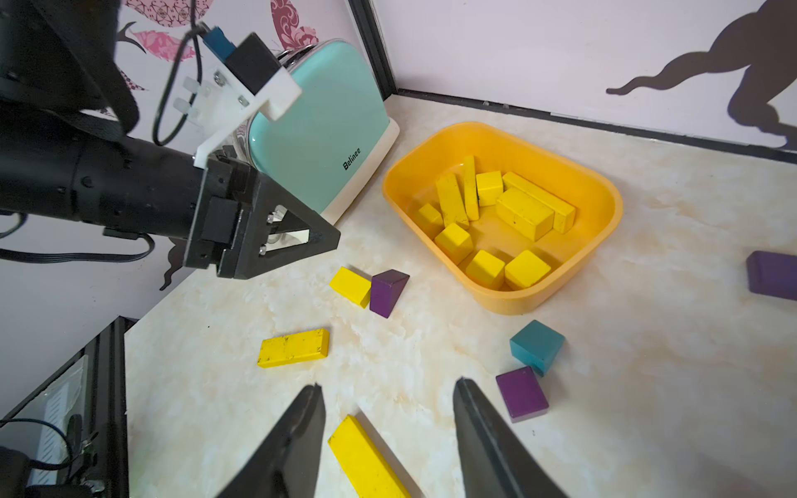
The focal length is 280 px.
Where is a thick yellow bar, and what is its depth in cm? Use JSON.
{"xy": [303, 346], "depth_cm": 33.4}
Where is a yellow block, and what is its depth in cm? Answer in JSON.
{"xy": [372, 476], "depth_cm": 23.6}
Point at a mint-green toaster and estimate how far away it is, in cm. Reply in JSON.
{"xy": [322, 149], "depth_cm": 40.3}
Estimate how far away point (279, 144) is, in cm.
35.4
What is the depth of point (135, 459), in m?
0.344
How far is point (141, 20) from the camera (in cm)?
40.4
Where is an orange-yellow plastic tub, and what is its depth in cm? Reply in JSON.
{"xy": [502, 152], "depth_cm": 35.8}
